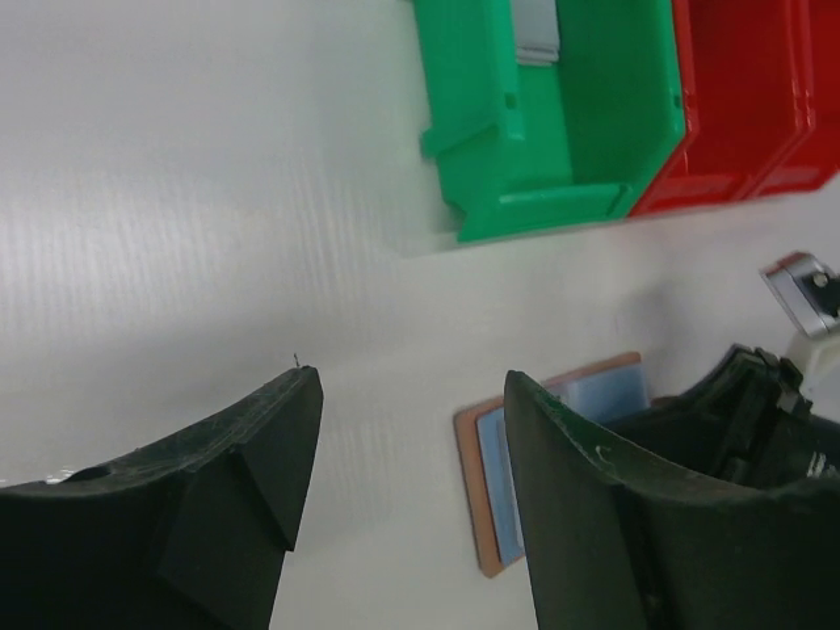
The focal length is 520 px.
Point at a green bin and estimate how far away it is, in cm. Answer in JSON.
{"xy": [555, 145], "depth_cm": 32.7}
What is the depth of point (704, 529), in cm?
4.5
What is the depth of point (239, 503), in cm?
8.8
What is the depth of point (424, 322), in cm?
28.9
